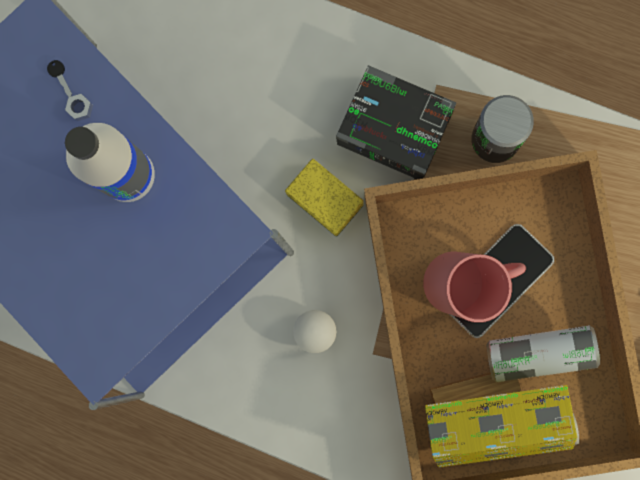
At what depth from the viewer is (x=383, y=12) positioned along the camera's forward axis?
233.9 cm

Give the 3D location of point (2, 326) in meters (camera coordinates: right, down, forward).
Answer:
(-0.433, 0.118, 1.416)

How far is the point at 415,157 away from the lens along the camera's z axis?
135.0 centimetres

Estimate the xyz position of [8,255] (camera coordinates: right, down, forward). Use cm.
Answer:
(-35.4, 1.8, 118.0)

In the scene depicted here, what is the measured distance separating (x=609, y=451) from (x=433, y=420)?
0.904ft

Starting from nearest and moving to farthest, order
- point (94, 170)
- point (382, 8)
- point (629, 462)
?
point (94, 170) → point (629, 462) → point (382, 8)

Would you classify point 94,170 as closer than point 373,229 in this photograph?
Yes

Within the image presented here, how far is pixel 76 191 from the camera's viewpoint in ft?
3.882

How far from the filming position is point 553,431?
47.69 inches

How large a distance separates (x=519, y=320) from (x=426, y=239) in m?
0.163

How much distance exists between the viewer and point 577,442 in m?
1.327

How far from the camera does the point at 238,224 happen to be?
3.840 feet

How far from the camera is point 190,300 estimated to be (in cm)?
116.4

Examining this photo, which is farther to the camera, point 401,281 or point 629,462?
point 401,281

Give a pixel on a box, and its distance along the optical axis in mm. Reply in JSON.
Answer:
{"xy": [395, 123], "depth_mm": 1356}

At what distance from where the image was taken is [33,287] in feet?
3.854

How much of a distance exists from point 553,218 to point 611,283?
5.00 inches

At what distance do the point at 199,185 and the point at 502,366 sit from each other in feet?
1.441

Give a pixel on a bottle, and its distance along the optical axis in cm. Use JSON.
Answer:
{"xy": [109, 162], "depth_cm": 102.8}
